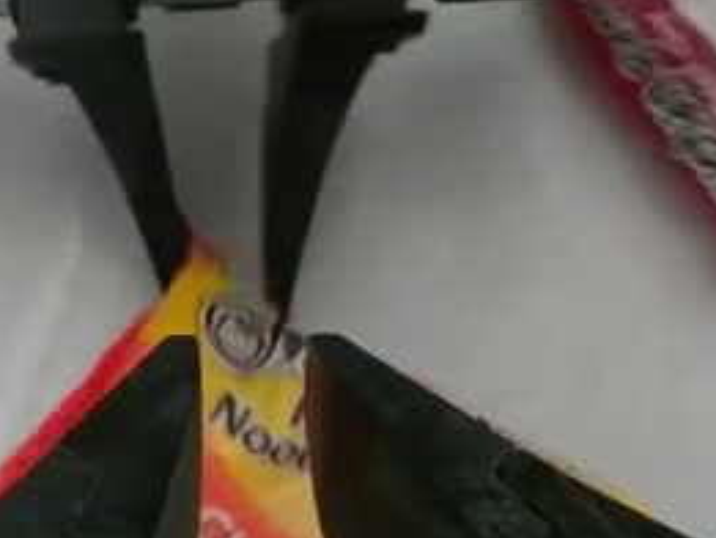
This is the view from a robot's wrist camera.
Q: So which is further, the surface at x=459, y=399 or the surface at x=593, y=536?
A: The surface at x=459, y=399
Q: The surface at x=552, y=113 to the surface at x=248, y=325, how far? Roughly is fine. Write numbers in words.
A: Twelve centimetres
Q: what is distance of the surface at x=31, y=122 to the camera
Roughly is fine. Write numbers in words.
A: Twenty-four centimetres
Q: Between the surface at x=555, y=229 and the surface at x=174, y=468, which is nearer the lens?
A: The surface at x=174, y=468
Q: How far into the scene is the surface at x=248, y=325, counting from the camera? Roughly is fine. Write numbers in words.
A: Twenty centimetres
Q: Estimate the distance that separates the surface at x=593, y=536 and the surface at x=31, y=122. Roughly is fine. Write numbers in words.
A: Twenty-two centimetres
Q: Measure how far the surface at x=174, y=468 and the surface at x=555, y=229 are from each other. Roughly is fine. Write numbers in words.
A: Twenty centimetres
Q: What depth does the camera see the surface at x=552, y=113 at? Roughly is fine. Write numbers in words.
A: Twenty-seven centimetres
